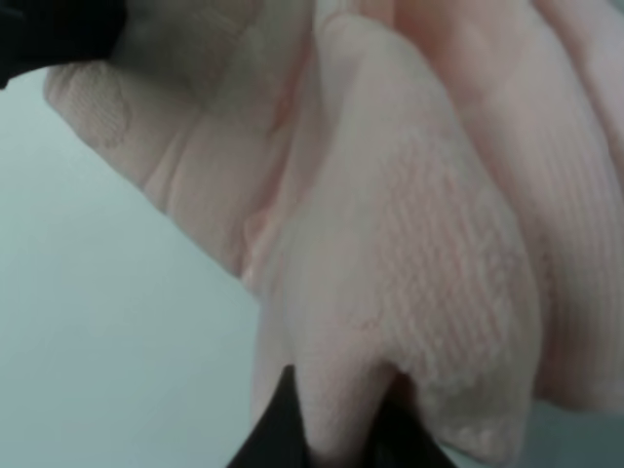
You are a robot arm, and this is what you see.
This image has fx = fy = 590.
<question>Estimate depth: the spot at pixel (104, 342). A rough figure will do. Don't use digits.</question>
<answer>Twenty-five centimetres</answer>
<question>What depth would a depth sensor at the camera report for the spot at pixel (594, 428)? A rough figure will do. Don't use digits.</question>
<answer>Seventeen centimetres</answer>
<question>What distance separates the spot at pixel (104, 342) from the spot at pixel (52, 448)? A rough figure will do. Don't use digits.</question>
<answer>Six centimetres</answer>
<question>From where the camera is, is the spot at pixel (52, 448) the more distant one compared to the spot at pixel (174, 327)? (Y/N)</question>
<answer>Y</answer>
<question>Could you check which is nearer to the camera, the spot at pixel (209, 366) or the spot at pixel (42, 443)?</question>
<answer>The spot at pixel (209, 366)</answer>
<question>Based on this photo, what's the distance between the spot at pixel (594, 428) and the spot at pixel (209, 366)? A rough figure will do. Don't use digits.</question>
<answer>Thirteen centimetres</answer>
